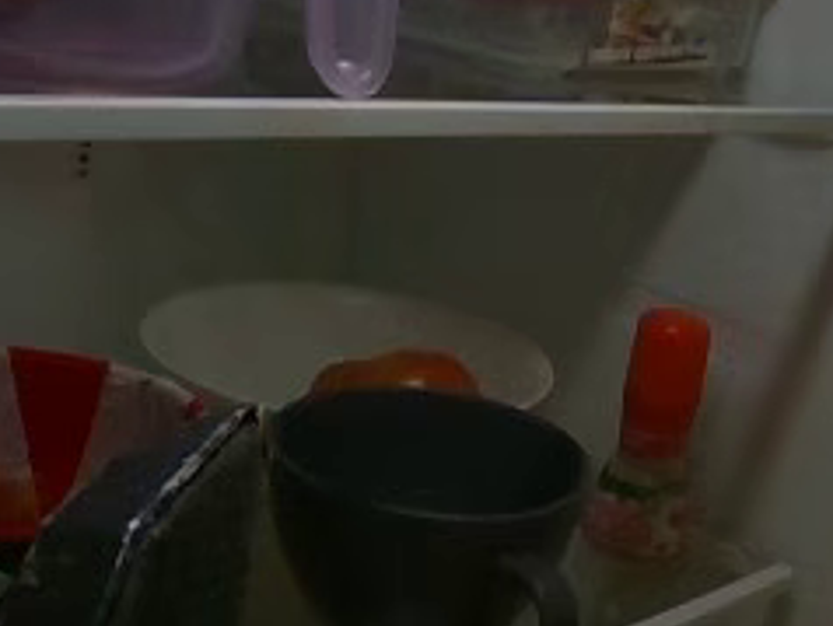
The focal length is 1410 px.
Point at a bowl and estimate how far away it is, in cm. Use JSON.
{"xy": [257, 344], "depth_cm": 55.1}
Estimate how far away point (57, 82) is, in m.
0.302
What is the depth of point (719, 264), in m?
0.532
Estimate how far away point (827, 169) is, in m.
0.502
